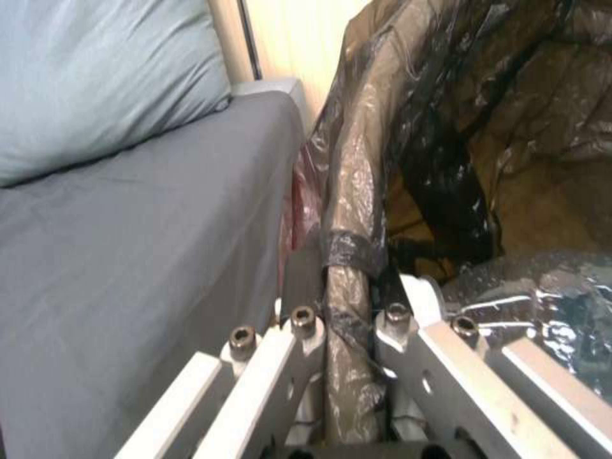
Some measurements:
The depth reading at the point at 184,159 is 63 cm.
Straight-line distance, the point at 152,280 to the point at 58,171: 55 cm.
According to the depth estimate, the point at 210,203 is 49 cm from the camera.
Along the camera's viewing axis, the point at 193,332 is 40 cm out.
